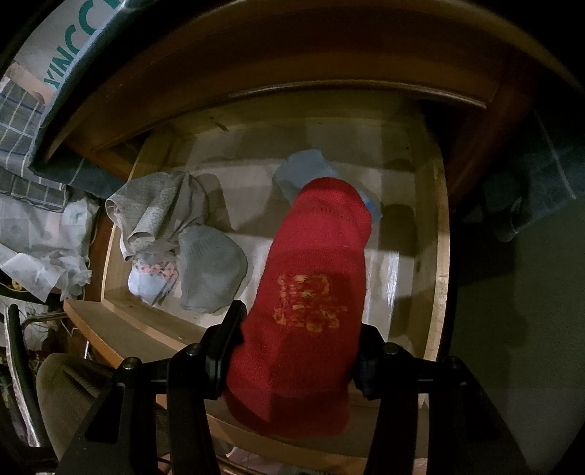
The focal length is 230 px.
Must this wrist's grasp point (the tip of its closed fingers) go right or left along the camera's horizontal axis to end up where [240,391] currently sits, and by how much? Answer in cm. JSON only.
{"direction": "left", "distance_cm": 2.0}

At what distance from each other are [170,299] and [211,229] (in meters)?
0.114

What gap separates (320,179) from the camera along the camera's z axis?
0.119 m

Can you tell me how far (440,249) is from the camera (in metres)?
0.129

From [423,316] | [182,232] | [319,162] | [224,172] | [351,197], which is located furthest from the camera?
[224,172]

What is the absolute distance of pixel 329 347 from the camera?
7.6 centimetres

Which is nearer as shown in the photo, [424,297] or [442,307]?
[442,307]

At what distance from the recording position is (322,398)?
0.068 m

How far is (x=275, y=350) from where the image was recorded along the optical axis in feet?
0.246

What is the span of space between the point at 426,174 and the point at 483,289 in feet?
0.614

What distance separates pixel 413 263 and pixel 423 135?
121 millimetres

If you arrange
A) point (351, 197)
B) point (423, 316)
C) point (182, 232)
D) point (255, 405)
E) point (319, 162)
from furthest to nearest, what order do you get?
1. point (182, 232)
2. point (319, 162)
3. point (423, 316)
4. point (351, 197)
5. point (255, 405)

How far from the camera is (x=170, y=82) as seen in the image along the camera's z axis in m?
0.096

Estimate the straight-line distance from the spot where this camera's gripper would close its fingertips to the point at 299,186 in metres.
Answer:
0.114

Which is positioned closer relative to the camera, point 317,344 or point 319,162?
point 317,344

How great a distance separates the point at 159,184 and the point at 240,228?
0.113 meters

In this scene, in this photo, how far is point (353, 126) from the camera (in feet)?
0.787

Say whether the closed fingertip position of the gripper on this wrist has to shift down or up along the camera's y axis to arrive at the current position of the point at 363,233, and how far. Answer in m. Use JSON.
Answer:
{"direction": "up", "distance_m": 0.044}

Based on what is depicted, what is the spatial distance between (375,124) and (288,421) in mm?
290

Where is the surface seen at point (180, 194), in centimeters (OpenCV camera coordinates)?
(-13.0, -6.3, 23.5)

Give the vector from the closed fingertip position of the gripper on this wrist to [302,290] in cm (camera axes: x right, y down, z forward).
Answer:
(0.3, -2.0, -4.4)

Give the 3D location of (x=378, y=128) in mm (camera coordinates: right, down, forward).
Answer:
(104, -145, 231)

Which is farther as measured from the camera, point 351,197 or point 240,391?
point 351,197

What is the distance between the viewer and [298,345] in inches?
2.96

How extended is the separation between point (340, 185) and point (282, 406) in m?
0.107

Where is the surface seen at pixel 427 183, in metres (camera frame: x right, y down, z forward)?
(0.113, -0.054, 0.160)

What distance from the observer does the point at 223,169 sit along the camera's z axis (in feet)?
0.908
